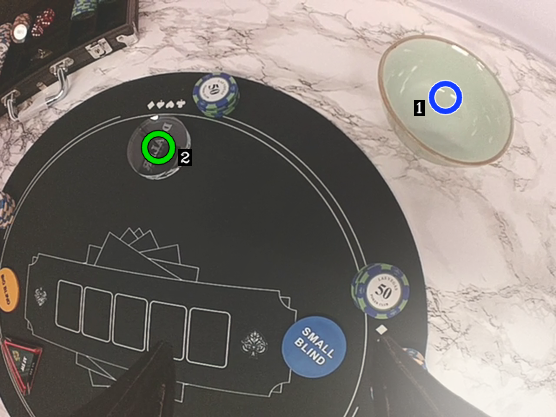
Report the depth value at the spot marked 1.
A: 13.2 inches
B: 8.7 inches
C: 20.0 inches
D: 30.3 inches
B
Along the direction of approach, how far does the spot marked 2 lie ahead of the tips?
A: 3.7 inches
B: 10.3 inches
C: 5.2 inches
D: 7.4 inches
D
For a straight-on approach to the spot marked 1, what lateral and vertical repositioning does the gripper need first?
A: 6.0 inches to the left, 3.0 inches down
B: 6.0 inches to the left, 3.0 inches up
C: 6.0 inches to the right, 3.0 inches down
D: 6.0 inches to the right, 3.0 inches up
D
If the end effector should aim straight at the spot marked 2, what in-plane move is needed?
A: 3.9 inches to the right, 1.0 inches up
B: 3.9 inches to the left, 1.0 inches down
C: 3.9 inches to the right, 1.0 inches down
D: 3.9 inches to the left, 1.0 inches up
D
